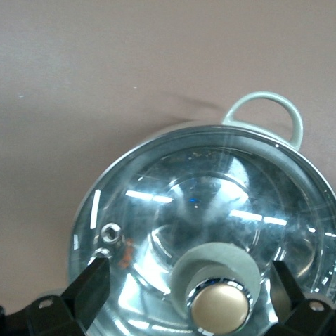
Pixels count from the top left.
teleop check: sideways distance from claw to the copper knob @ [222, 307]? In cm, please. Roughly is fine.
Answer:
Right 2 cm
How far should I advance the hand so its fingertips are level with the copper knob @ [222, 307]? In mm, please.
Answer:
7 mm
